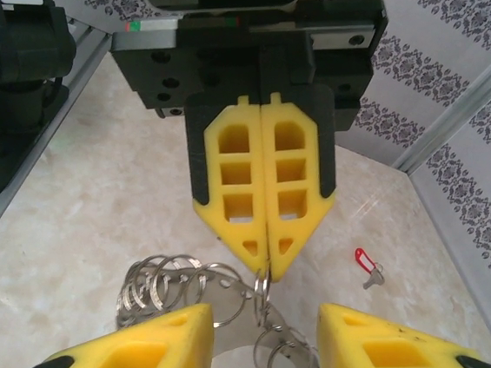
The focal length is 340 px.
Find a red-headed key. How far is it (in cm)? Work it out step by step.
Location: (361, 259)
Edges: (365, 252), (374, 284)
Span in pixels = √((374 - 365)² + (284 - 252)²) = 33 px
True span ≈ 5.1 cm
Distance = focal length · true span / span in pixels = 340 · 5.1 / 33 = 52.5 cm
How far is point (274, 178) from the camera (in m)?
0.117
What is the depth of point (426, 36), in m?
0.668
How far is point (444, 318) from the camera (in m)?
0.530
